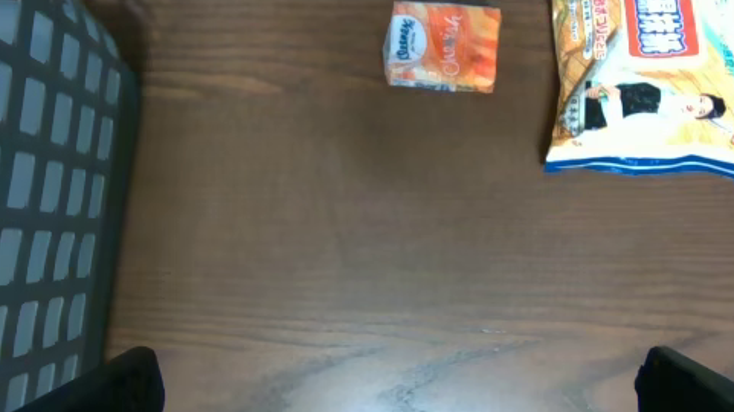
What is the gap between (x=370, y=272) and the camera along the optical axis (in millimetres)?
338

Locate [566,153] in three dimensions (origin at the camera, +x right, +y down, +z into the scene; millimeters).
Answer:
(127, -34, 308)

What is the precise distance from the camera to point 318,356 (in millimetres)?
336

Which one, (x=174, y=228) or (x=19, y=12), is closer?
(x=19, y=12)

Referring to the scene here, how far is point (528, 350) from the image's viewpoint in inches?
12.69

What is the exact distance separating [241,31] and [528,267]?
10.41 inches

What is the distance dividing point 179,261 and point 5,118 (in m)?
0.152

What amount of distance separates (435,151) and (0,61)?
0.788 ft

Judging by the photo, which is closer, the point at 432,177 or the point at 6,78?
the point at 6,78

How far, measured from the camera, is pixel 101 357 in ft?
1.130

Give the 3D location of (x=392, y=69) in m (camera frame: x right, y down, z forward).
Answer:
(0.017, -0.090, 0.324)

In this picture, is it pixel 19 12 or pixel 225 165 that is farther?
pixel 225 165

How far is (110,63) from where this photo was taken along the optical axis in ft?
1.008

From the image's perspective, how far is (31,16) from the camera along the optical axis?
9.22 inches

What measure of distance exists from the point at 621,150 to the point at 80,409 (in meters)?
0.309

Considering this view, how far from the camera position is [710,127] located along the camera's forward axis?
0.287m

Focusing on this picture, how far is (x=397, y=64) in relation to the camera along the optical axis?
32.3 centimetres

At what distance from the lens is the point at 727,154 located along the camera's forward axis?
11.41 inches

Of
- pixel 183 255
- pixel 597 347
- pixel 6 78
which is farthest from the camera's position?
pixel 183 255

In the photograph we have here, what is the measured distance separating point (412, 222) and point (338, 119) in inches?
3.52

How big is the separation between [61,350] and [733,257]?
41.8 cm

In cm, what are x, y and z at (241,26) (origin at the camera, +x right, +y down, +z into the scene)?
(-9.1, -13.1, 36.6)

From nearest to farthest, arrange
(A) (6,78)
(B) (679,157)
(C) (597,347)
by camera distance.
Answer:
(A) (6,78), (B) (679,157), (C) (597,347)
